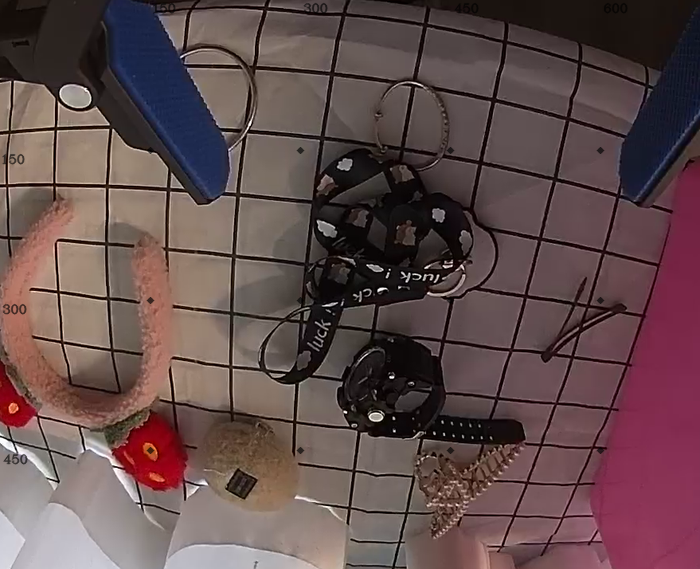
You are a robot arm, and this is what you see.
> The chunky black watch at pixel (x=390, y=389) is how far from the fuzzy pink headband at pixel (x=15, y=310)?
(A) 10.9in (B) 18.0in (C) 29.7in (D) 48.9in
(A) 10.9in
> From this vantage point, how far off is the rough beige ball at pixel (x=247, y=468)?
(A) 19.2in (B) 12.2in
(B) 12.2in
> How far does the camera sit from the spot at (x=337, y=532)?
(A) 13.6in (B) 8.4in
(A) 13.6in
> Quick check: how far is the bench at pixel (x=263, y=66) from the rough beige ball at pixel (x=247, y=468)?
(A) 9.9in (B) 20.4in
(A) 9.9in
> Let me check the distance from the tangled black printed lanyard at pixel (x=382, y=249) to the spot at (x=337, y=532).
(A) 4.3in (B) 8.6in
(B) 8.6in
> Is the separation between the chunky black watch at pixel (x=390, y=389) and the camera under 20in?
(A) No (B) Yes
(B) Yes
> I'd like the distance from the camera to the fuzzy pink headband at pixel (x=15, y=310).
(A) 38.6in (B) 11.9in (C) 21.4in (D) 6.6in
(B) 11.9in
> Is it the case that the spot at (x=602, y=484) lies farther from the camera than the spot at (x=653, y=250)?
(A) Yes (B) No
(A) Yes
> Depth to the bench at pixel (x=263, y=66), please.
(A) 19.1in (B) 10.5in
(B) 10.5in
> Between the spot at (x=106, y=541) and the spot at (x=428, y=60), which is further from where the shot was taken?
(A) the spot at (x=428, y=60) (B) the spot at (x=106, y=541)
(B) the spot at (x=106, y=541)
